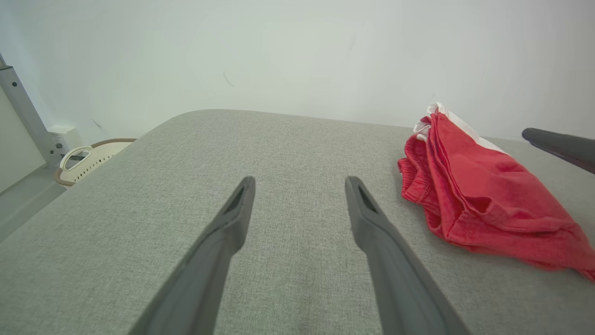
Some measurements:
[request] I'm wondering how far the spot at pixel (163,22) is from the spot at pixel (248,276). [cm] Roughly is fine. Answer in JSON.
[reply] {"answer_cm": 62}
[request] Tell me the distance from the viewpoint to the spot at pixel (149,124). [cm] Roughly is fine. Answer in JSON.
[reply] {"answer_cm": 67}
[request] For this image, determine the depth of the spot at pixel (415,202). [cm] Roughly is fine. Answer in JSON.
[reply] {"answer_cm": 21}
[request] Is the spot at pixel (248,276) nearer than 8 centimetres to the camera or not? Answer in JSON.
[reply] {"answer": false}
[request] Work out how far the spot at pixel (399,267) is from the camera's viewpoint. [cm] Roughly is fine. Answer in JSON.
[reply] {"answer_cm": 6}
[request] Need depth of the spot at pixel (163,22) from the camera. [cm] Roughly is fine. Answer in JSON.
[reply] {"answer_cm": 53}
